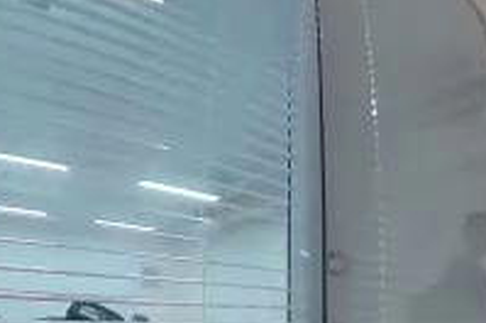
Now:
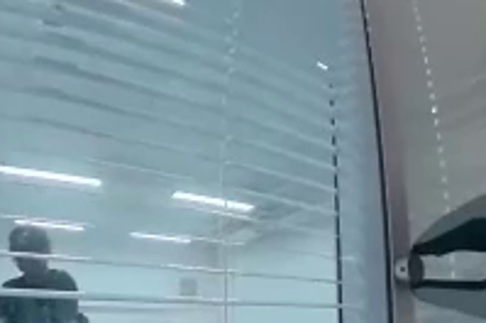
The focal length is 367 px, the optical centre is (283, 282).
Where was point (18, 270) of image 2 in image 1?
moved
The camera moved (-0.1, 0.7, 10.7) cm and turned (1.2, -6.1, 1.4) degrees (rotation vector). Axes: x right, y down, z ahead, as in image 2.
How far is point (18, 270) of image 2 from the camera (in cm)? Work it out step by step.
Match in image 1: it moved, so can't triangulate
Estimated depth ~ 17.6 cm
